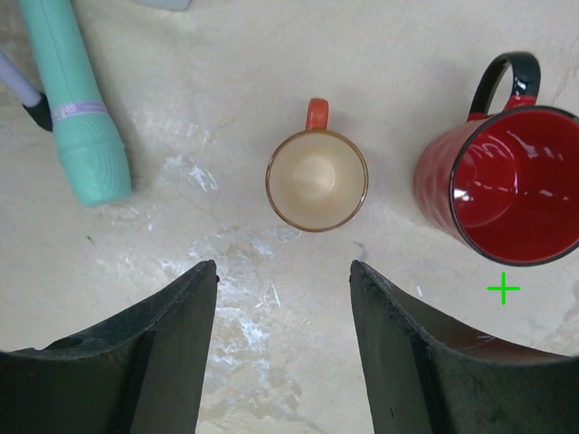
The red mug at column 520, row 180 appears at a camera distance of 28.6 cm.
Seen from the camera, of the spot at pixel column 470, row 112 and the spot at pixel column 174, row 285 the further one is the spot at pixel column 470, row 112.
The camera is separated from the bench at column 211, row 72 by 29.3 cm.
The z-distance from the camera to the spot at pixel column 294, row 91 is 29.4 cm.
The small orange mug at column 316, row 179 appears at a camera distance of 29.2 cm.
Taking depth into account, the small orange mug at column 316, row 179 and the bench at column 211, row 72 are 11.2 cm apart.
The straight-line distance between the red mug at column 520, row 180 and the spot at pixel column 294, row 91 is 17.8 cm.
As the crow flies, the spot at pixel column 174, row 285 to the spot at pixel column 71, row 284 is 25.4 cm.
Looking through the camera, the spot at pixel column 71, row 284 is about 31.9 cm away.
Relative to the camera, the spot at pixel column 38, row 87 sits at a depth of 29.7 cm.
